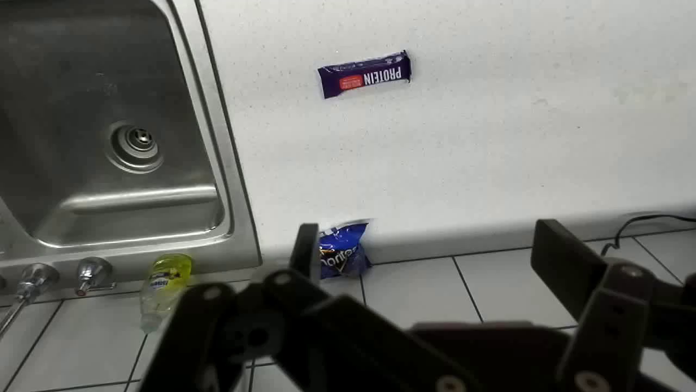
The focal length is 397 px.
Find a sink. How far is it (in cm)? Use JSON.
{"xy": [71, 125], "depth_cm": 74.5}
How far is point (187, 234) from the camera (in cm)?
76.3
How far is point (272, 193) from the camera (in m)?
0.721
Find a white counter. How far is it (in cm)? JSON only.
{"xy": [489, 119], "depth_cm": 68.4}
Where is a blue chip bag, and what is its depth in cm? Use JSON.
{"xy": [345, 253], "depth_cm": 76.3}
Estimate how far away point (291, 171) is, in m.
0.700
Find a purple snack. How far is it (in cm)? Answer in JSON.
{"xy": [364, 74], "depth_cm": 60.2}
